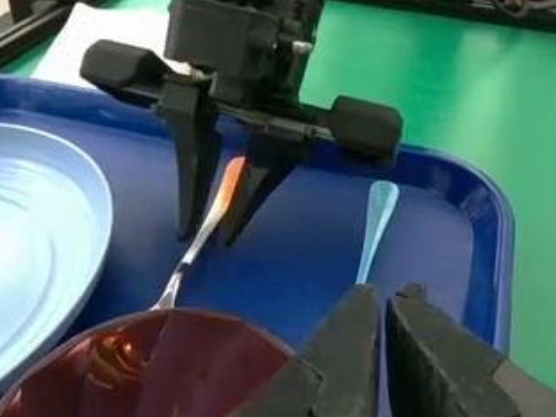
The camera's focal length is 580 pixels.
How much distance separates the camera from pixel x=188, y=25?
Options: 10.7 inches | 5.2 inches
10.7 inches
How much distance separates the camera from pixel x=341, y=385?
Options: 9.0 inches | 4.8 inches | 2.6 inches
2.6 inches
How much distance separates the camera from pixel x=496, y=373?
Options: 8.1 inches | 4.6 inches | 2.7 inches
2.7 inches
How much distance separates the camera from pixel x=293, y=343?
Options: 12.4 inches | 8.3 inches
12.4 inches
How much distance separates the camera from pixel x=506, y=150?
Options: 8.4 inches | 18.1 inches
18.1 inches
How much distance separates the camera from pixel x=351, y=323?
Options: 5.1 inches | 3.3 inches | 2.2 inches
3.3 inches
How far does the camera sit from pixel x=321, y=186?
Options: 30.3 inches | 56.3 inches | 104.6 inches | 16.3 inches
16.3 inches
